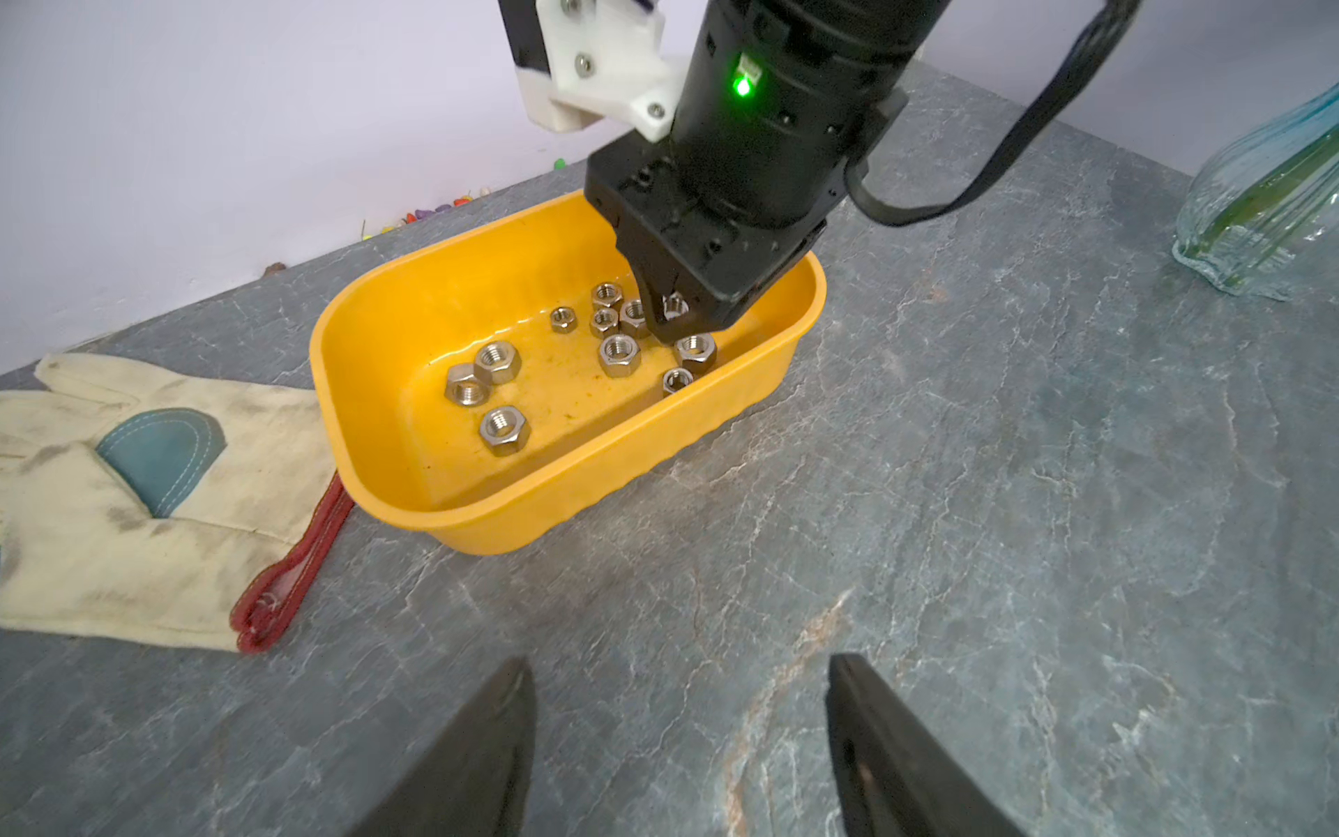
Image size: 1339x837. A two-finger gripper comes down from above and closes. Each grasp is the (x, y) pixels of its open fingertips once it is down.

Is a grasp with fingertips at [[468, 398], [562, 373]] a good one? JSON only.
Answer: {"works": false, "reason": "misses"}

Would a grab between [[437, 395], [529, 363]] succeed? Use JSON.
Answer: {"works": false, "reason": "misses"}

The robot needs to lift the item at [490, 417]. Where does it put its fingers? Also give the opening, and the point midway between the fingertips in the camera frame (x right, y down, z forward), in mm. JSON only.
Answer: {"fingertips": [[469, 460], [547, 417]], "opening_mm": 48, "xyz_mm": [-95, 14, 270]}

